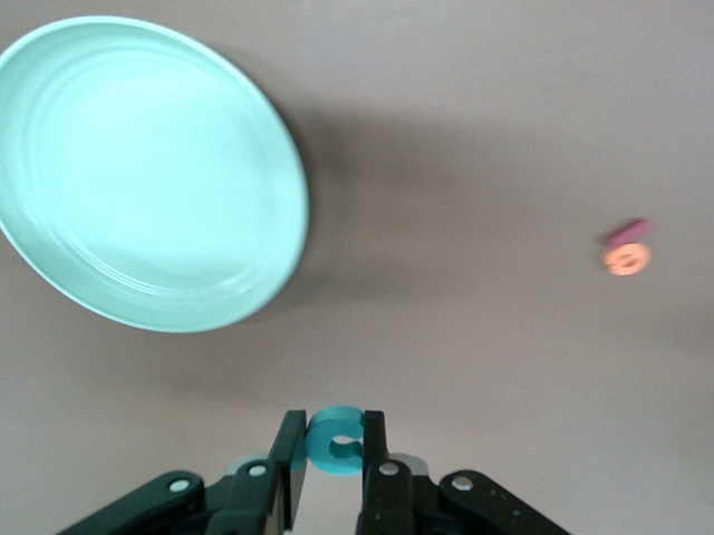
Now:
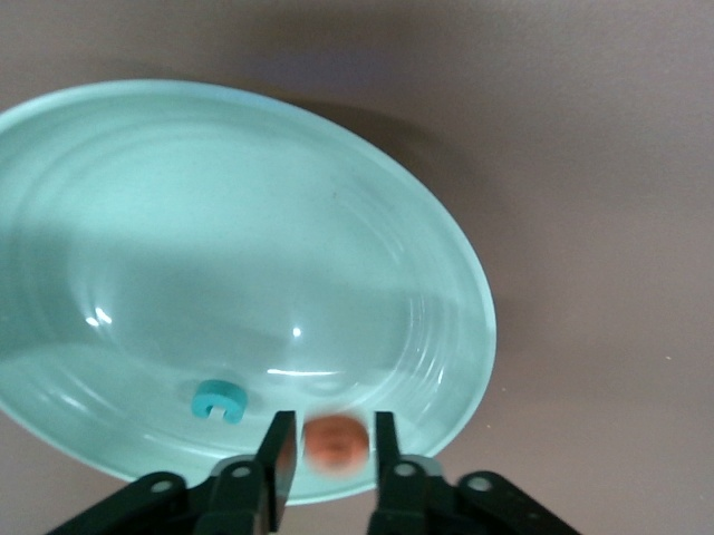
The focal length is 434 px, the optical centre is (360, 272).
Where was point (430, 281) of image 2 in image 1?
[263, 144]
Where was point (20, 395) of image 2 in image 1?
[23, 239]
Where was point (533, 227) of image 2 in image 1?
[323, 111]
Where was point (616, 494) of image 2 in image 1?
[453, 340]
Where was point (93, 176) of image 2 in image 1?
[68, 86]
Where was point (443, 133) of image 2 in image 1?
[256, 53]
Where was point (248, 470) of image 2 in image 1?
on the gripper
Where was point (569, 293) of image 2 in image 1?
[359, 157]
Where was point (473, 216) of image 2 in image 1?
[286, 105]
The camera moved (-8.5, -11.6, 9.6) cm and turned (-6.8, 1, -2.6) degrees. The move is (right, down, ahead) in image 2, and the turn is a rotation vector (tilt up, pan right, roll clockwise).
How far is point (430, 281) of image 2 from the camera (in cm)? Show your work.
Same point in image 1: (263, 144)
Lens distortion: small
With the camera's turn undone = (263, 144) rotated by (6.8, -1, 2.6) degrees = (258, 80)
Parallax in y = 80 - 281 = -201 px
Pixels from centre = 80 - 272 = -192 px
Depth = (focal length * move down - pixels from centre * move ahead) / parallax = (434 * (-11.6) - (-192) * 9.6) / (-201) = (-5034.4 - (-1843.2)) / (-201) = -3191.2 / (-201) = 15.9 cm
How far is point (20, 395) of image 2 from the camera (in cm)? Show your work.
Same point in image 1: (23, 239)
Lens distortion: small
With the camera's turn undone = (23, 239) rotated by (6.8, -1, 2.6) degrees = (7, 170)
Parallax in y = 170 - 395 = -225 px
Pixels from centre = 170 - 272 = -102 px
Depth = (focal length * move down - pixels from centre * move ahead) / parallax = (434 * (-11.6) - (-102) * 9.6) / (-225) = (-5034.4 - (-979.2)) / (-225) = -4055.2 / (-225) = 18.0 cm
